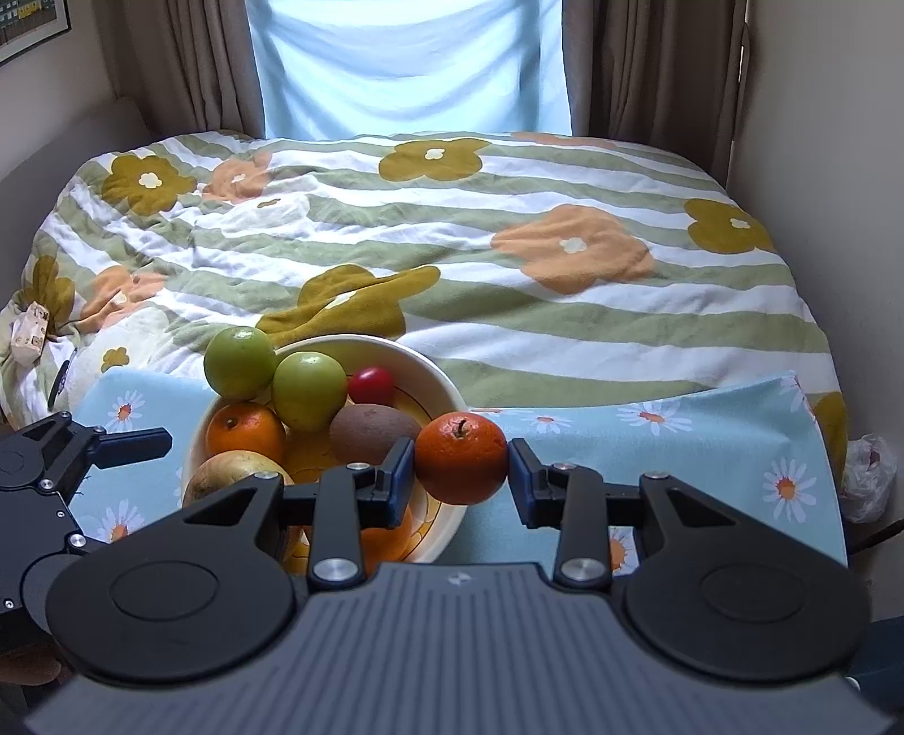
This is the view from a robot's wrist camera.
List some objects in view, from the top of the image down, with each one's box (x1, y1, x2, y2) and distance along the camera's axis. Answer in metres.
1. brown curtain: [563, 0, 747, 184]; 0.973 m
2. striped floral blanket: [0, 132, 845, 460]; 0.681 m
3. green apple: [203, 326, 277, 401]; 0.256 m
4. round fruit bowl: [182, 335, 467, 573]; 0.291 m
5. green apple: [272, 352, 347, 432]; 0.266 m
6. red tomato: [347, 366, 394, 407]; 0.285 m
7. brown kiwi: [329, 404, 421, 465]; 0.252 m

